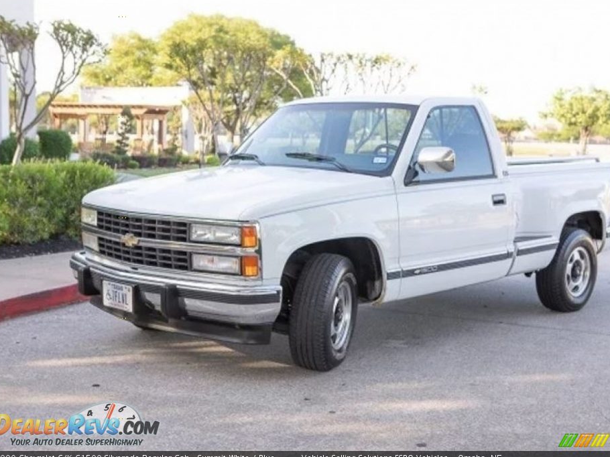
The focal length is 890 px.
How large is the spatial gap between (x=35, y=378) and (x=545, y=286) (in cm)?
447

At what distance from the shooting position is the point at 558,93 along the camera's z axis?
4938 cm

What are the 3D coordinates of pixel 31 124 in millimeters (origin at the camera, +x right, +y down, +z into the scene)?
(-6730, -2568, 21872)

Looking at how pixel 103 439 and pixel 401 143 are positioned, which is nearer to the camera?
pixel 103 439

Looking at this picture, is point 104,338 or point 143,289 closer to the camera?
point 143,289

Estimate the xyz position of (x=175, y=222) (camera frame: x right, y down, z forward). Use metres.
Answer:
(-0.80, -0.04, 5.47)

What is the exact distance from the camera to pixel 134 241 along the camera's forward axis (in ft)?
18.7

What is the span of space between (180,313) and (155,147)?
39.8 metres

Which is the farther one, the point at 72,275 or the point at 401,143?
the point at 72,275

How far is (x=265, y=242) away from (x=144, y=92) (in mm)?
44608

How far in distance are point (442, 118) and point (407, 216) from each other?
3.61 ft

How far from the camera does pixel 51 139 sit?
25232mm

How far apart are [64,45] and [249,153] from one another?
1412 centimetres

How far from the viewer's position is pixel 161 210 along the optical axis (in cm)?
556

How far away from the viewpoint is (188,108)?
47695 mm

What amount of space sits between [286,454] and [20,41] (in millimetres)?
16680

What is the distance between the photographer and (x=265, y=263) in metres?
5.30

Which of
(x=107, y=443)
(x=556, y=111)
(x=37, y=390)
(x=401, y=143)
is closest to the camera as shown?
(x=107, y=443)

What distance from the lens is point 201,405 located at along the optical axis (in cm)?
512

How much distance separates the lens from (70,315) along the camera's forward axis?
7.49 metres

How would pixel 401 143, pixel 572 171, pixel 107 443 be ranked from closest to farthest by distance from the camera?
1. pixel 107 443
2. pixel 401 143
3. pixel 572 171

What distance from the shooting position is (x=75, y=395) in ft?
17.2

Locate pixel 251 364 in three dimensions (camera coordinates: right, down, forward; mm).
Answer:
(-361, 923, 6013)
